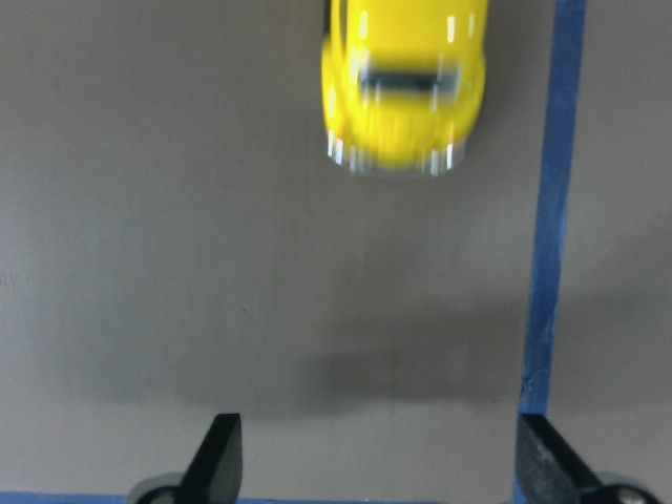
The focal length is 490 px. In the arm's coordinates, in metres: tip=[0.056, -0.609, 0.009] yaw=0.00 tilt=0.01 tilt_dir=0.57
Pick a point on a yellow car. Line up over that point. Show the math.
Yellow car: at (404, 60)
Spot straight below the gripper: (373, 409)
Gap right in the image ≈ 0.007 m
Gap up in the image ≈ 0.111 m
Image right, in the arm's axes = (cos(yaw), sin(yaw)) = (cos(0.00), sin(0.00)) = (1.000, 0.000)
Image up, in the arm's axes = (-sin(yaw), cos(yaw)) = (0.000, 1.000)
Move = gap right * image right + gap up * image up = 0.007 * (1.000, 0.000) + 0.111 * (0.000, 1.000) = (0.007, 0.111) m
Target = tip + move = (0.056, -0.609) + (0.007, 0.111) = (0.063, -0.498) m
Length of the move = sqrt(0.007^2 + 0.111^2) = 0.111 m
Lined up before the move (within 0.02 m)? 0.111 >= 0.02, so no
